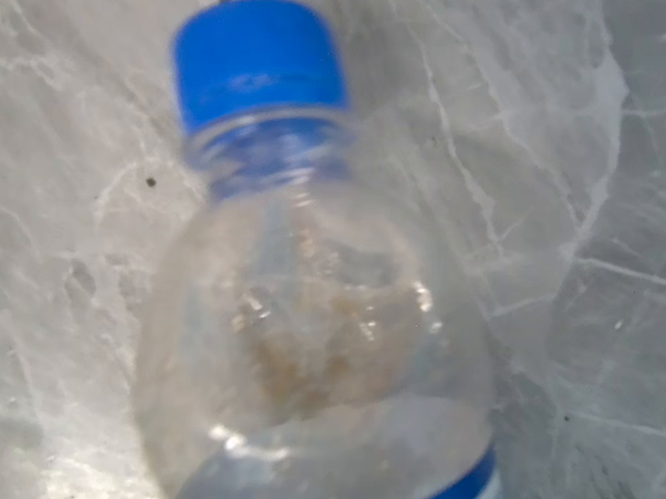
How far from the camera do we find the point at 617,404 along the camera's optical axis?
0.111m

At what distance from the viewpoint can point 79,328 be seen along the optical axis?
107mm

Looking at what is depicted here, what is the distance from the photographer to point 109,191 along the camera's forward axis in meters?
0.109

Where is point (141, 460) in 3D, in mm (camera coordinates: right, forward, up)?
(-46, 106, -48)

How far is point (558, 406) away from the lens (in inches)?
4.34

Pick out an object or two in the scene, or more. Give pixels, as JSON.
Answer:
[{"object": "blue-capped bottle", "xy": [321, 347]}]

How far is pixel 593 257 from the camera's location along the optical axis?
0.369 feet

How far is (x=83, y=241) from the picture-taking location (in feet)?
0.355

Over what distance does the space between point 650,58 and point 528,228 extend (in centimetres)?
5.6

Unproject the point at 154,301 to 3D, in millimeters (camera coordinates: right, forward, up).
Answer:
(-42, 108, -12)

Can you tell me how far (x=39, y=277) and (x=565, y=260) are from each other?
0.428 feet

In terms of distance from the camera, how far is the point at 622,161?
0.375ft

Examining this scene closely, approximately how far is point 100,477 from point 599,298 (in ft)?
0.438

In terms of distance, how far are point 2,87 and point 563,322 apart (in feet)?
0.481

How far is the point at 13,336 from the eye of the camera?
0.107 m
